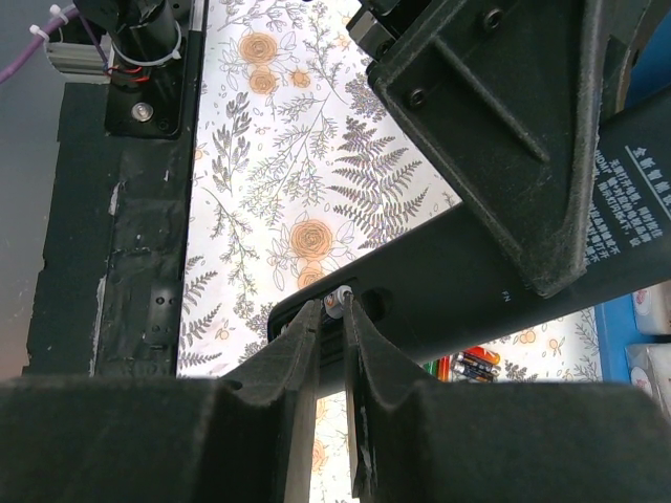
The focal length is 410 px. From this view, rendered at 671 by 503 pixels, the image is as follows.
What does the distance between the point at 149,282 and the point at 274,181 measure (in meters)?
0.147

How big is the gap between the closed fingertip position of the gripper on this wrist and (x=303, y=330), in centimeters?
3.9

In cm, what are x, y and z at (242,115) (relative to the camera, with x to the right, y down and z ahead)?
(-9.3, -14.0, 41.1)

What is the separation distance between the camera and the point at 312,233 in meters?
0.390

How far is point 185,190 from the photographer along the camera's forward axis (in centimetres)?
38.9

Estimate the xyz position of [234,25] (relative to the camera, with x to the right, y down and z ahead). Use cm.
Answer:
(-10.8, -24.5, 43.4)

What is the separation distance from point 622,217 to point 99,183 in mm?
406

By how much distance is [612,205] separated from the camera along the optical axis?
4.17 inches

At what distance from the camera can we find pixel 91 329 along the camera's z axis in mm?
349

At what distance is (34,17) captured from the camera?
1.348 feet

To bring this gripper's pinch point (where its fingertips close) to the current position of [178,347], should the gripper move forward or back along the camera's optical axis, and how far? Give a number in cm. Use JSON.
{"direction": "forward", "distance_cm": 20.6}

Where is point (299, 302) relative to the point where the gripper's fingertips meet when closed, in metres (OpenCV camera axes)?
(-0.014, 0.000, 0.024)

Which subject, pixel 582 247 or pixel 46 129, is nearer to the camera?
pixel 582 247

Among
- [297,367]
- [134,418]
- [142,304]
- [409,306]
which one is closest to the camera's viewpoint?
[134,418]

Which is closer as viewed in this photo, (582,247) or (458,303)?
(582,247)

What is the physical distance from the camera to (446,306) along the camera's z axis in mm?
133

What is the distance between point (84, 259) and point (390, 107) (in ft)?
1.108

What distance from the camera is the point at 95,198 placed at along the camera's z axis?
37.6cm

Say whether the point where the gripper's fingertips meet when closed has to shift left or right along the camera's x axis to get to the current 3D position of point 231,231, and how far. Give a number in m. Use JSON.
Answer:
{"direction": "left", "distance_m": 0.096}

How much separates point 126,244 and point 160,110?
136mm

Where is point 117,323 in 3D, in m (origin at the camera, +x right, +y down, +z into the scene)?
(-0.188, 0.058, 0.353)

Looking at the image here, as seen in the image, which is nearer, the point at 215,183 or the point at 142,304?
the point at 142,304

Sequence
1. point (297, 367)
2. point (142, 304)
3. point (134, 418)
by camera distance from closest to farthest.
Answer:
1. point (134, 418)
2. point (297, 367)
3. point (142, 304)

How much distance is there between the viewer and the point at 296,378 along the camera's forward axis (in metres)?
0.081

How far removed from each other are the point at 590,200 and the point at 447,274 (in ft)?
0.150

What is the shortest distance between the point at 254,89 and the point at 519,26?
1.135 feet

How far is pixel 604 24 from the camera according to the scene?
0.338 feet
